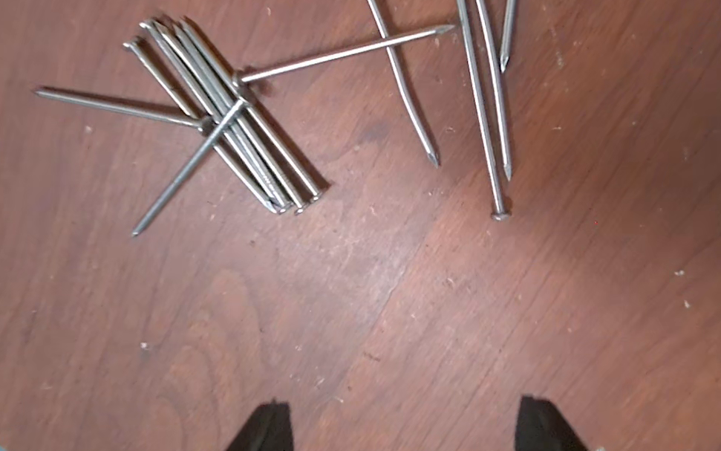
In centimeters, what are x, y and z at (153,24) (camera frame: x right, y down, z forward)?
(-7.0, -6.5, 17.1)

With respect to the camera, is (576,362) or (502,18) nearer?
(502,18)

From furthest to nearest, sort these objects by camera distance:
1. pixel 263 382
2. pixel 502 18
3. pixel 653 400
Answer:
pixel 263 382, pixel 653 400, pixel 502 18

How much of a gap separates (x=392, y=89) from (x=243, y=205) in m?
0.067

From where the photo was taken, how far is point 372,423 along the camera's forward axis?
0.197 m

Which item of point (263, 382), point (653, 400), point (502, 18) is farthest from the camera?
point (263, 382)

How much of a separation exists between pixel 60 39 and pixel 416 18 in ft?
0.433

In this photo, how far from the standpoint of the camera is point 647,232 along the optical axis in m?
0.149

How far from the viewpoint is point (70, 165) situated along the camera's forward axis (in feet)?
0.658

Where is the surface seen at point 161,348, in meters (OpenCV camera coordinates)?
(-0.077, 0.043, 0.213)

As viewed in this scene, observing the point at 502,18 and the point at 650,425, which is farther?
the point at 650,425

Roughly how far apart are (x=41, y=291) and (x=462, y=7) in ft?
0.646

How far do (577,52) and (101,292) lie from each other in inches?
7.68

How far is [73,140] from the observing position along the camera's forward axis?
0.647 ft

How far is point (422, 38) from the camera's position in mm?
149

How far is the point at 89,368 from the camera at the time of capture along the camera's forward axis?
226mm

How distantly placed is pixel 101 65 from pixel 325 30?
86mm

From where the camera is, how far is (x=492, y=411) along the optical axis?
0.182 m

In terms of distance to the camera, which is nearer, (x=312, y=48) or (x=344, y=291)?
(x=312, y=48)

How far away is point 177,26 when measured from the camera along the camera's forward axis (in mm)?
171

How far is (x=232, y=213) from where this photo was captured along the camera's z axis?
7.36 inches

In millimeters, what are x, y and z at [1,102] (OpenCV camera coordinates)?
(-137, -45, 201)
